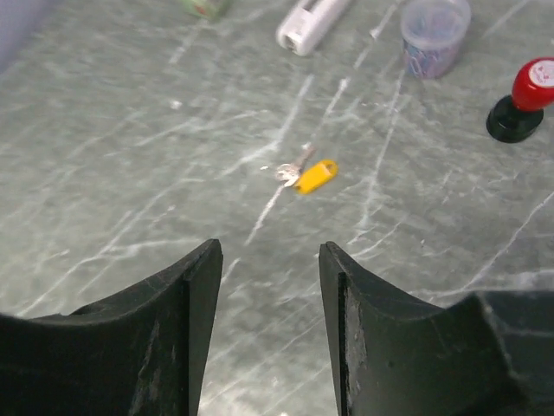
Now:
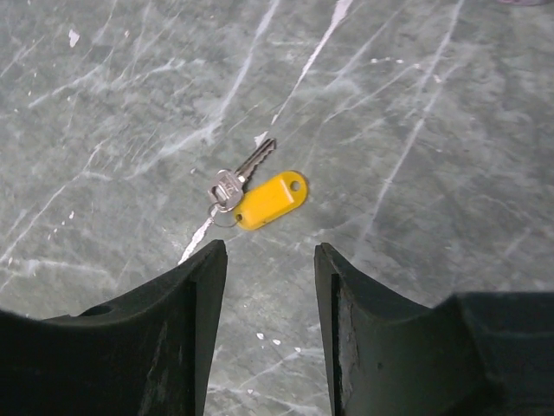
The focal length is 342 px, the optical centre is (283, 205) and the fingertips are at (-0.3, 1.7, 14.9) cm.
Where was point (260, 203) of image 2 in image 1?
[310, 178]
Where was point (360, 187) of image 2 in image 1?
[366, 163]
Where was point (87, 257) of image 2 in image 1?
[184, 233]
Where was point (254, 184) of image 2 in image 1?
[305, 169]
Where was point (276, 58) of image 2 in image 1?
[311, 106]
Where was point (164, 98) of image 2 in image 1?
[243, 131]
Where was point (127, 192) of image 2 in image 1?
[217, 187]
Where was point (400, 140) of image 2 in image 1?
[383, 138]
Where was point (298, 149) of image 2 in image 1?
[329, 148]
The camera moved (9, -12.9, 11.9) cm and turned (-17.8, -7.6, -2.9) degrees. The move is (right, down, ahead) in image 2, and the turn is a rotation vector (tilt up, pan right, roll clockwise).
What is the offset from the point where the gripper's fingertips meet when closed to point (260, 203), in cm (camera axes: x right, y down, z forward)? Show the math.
Same point in image 1: (310, 178)
Lens distortion: small
With the camera's turn undone = (310, 178) rotated by (17.8, 7.6, 2.9) degrees = (365, 66)
Parallax in y = 66 - 203 = -137 px
Pixels from centre = 66 - 205 = -139 px
Depth = (focal length * move down - pixels from centre * move ahead) / parallax = (342 * (-12.9) - (-139) * 11.9) / (-137) = (-4411.8 - (-1654.1)) / (-137) = -2757.7 / (-137) = 20.1 cm
Right of the camera = (x - centre x) * depth / focal length = (260 - 283) * 20.1 / 342 = -1.4 cm
Down from the camera = (y - centre y) * depth / focal length = (203 - 205) * 20.1 / 342 = -0.1 cm
From the fingertips = (right, down, depth) - fingertips = (-1.4, -0.1, 20.1) - (-0.3, 1.7, 14.9) = (-1.1, -1.8, 5.2) cm
If I closed now, would that point be between the fingertips? no
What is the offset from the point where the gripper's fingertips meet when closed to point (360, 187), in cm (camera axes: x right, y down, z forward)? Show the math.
Same point in image 1: (366, 163)
Lens distortion: small
With the camera's turn undone = (366, 163) rotated by (17.8, 7.6, 2.9) degrees = (432, 48)
Parallax in y = 48 - 187 = -139 px
Pixels from centre = 48 - 205 = -157 px
Depth = (focal length * move down - pixels from centre * move ahead) / parallax = (342 * (-12.9) - (-157) * 11.9) / (-139) = (-4411.8 - (-1868.3)) / (-139) = -2543.5 / (-139) = 18.3 cm
Right of the camera = (x - centre x) * depth / focal length = (360 - 283) * 18.3 / 342 = 4.1 cm
Down from the camera = (y - centre y) * depth / focal length = (187 - 205) * 18.3 / 342 = -1.0 cm
From the fingertips = (right, down, depth) - fingertips = (4.1, -1.0, 18.3) - (-0.3, 1.7, 14.9) = (4.4, -2.7, 3.4) cm
If I closed now, would that point be between the fingertips? no
